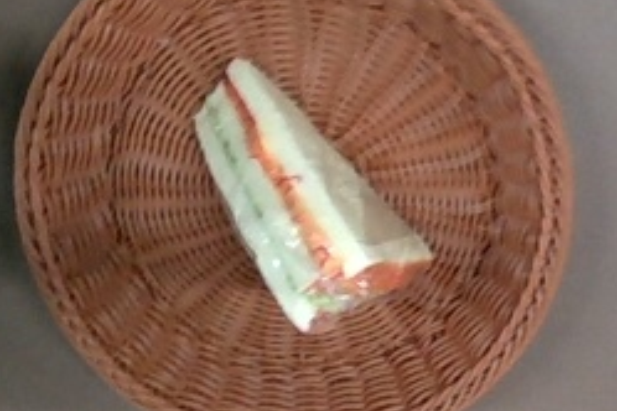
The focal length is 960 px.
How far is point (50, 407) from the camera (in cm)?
60.7
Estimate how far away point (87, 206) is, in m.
0.54
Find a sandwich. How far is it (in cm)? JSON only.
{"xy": [308, 201], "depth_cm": 45.3}
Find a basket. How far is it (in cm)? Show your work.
Position in the image: (467, 25)
Endpoints: (13, 185), (571, 185)
Span in the image = 571 - 13 = 558 px
True span ≈ 29.1 cm
Distance = focal length × true span / span in the image = 960 × 29.1 / 558 = 50.1 cm
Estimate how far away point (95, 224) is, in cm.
54.0
